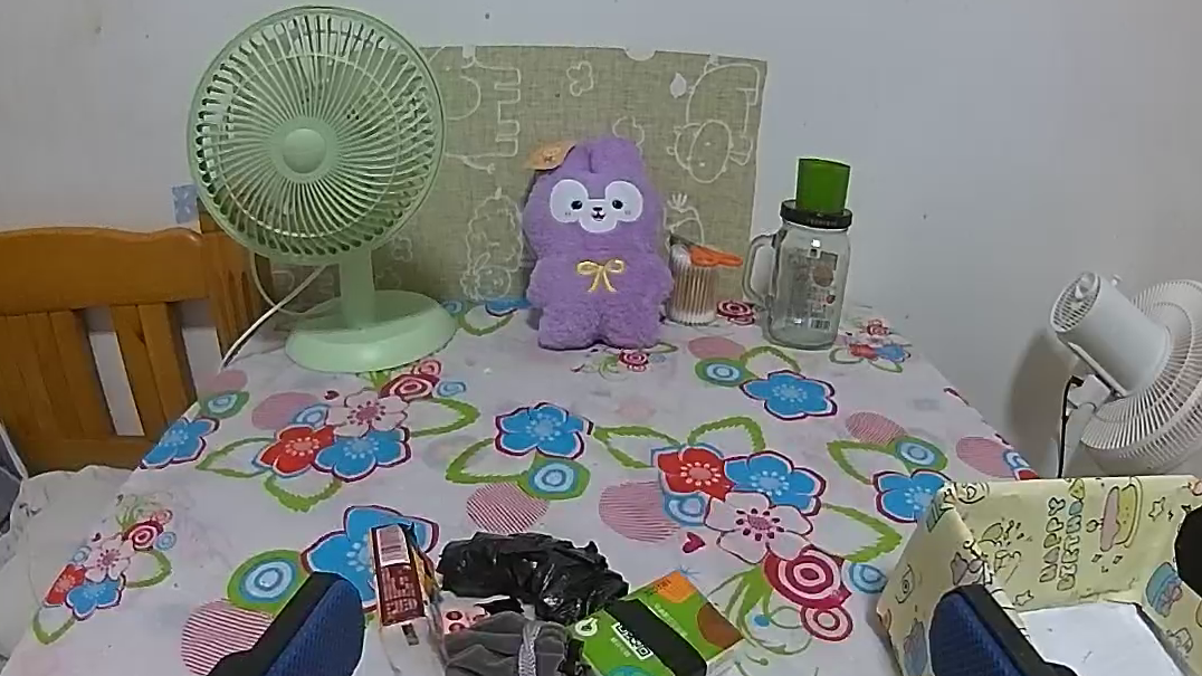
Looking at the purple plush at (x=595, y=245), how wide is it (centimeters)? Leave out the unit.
12.8
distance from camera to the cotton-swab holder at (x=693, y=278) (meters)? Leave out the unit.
0.699
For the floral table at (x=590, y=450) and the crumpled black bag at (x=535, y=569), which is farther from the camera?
floral table
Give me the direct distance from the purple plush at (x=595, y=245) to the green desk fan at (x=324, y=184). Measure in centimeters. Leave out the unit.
25.8
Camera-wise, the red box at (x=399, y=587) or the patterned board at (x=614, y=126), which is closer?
red box
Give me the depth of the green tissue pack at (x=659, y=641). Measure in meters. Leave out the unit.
0.303
